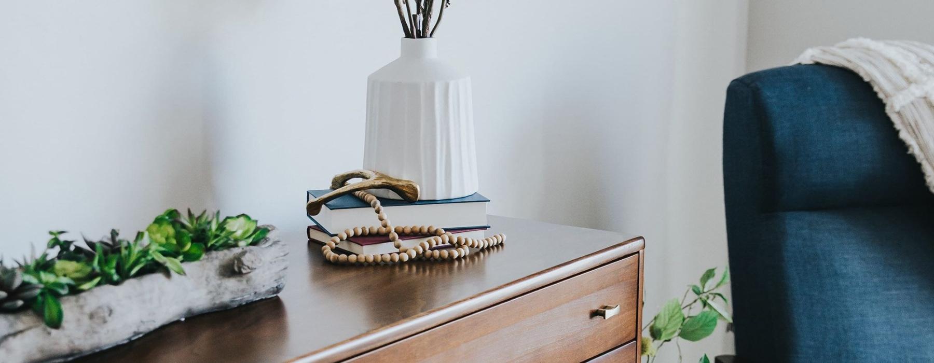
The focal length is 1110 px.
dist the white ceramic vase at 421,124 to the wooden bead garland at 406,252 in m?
0.18 m
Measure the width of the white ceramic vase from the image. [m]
0.14 m
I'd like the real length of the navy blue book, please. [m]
0.23 m
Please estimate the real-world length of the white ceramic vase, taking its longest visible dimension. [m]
0.22 m
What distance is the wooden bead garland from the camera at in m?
1.40 m
